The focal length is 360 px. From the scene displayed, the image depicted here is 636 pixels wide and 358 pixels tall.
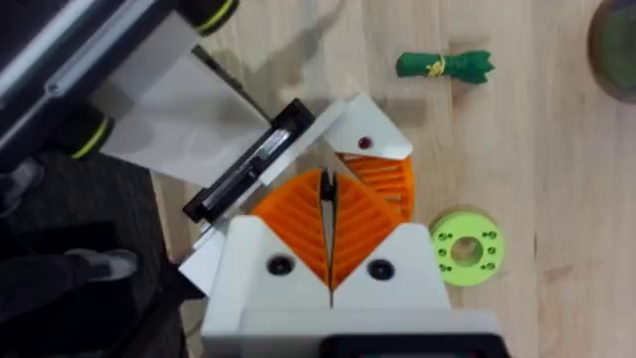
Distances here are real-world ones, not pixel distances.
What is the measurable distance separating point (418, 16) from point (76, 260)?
1369 millimetres

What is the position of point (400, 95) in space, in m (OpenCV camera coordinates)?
(0.088, -0.088, 0.409)

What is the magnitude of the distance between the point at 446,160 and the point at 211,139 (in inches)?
12.09

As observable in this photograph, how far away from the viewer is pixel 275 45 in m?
0.40

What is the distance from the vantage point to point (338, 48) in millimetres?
400

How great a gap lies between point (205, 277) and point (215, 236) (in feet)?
0.10

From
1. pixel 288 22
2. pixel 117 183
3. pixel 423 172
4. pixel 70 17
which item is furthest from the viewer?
pixel 117 183

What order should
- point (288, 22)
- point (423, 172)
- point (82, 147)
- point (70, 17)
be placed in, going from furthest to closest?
point (423, 172) → point (288, 22) → point (82, 147) → point (70, 17)

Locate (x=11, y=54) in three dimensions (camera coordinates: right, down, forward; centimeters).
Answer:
(-9.1, -3.5, 10.6)

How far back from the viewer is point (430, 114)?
41.2 cm

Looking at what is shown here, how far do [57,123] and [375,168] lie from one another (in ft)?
0.59

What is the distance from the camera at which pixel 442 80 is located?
1.327ft

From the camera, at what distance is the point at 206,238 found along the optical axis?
24.7 cm

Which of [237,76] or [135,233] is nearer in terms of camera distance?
[237,76]

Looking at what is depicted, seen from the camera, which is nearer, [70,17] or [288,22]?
[70,17]

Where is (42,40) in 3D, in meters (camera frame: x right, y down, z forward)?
(-0.082, -0.039, 0.106)

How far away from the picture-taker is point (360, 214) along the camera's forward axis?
165 mm

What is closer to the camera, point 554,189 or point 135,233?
point 554,189

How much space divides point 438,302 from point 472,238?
341mm

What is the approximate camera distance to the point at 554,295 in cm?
45.0

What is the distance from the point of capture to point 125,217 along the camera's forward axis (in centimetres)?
136.0

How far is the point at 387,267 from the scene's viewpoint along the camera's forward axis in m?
0.14

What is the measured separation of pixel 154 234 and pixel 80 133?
54.52 inches
